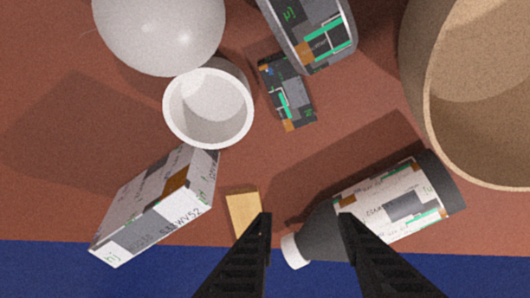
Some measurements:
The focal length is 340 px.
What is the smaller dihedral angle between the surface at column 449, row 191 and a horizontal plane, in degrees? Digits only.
25
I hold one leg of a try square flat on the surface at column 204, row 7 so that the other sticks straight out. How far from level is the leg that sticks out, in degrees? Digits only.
38
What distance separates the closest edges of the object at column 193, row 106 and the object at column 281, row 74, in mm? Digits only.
11
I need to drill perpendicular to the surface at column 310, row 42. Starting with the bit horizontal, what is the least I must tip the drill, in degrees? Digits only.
69
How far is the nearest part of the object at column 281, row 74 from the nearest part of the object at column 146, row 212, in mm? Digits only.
58
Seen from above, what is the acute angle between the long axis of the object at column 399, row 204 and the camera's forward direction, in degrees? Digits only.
58
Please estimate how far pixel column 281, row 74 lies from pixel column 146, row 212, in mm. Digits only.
129
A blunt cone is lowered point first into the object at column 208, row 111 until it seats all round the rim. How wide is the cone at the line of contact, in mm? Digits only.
51
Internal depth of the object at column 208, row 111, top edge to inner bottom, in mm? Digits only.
29
